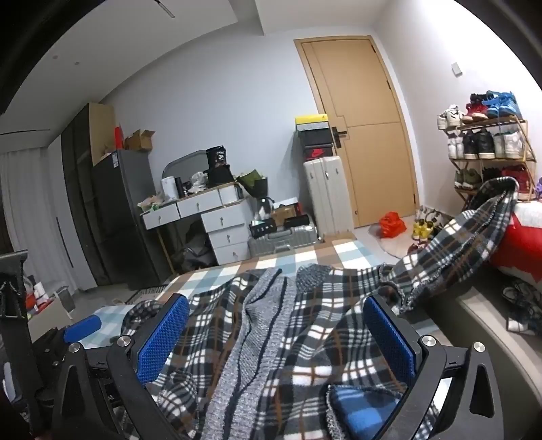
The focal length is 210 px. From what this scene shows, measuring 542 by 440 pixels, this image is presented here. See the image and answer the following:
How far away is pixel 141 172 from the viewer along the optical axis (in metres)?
1.622

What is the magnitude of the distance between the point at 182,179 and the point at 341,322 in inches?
74.23

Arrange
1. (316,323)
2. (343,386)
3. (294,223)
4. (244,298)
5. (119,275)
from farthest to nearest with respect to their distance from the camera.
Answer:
1. (119,275)
2. (294,223)
3. (244,298)
4. (316,323)
5. (343,386)

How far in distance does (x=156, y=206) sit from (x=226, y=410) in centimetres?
163.4

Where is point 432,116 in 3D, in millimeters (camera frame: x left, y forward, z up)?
(-1258, 1158, 970)

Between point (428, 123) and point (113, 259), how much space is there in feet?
10.590

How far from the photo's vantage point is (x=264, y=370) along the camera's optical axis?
0.738 feet

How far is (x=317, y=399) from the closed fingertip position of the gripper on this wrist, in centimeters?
15.4

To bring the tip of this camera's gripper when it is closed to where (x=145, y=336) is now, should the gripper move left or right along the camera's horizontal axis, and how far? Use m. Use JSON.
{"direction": "left", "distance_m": 0.057}

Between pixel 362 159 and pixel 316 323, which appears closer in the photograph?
pixel 316 323

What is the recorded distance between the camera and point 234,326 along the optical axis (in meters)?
0.302

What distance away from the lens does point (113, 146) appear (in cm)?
148.1

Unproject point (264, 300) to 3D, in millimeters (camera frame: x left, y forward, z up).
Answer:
(29, 412, -133)

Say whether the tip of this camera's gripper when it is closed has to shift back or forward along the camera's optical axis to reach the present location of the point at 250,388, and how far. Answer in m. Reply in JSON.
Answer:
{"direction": "forward", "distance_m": 0.067}

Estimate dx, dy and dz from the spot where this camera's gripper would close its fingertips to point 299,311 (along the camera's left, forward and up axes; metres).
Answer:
(-0.035, 0.207, -0.093)

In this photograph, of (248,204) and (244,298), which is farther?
(248,204)

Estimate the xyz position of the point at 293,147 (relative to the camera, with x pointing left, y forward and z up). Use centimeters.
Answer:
(-12.9, 171.3, 76.8)

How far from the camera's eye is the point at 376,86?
1.456 meters

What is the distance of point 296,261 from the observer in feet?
1.888

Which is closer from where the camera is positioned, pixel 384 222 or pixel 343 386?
pixel 343 386

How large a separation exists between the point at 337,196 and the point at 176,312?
1382 mm

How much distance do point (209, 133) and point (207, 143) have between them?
0.097 metres

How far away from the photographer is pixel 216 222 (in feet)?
4.869

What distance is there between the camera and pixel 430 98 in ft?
3.516

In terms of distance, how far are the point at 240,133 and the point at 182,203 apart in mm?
818

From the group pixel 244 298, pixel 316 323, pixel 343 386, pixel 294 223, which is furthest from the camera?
pixel 294 223

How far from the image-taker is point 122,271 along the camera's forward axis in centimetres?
166.0
